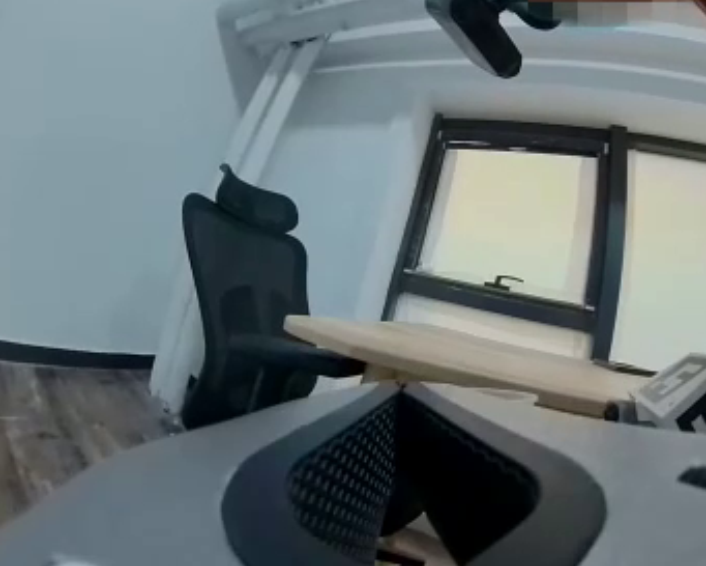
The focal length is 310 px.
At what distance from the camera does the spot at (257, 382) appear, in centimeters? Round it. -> 50
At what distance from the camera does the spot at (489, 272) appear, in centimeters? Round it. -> 133
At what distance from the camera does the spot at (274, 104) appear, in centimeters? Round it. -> 136
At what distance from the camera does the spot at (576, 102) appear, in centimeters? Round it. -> 99
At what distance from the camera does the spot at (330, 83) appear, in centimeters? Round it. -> 155
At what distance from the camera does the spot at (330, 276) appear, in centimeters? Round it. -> 131
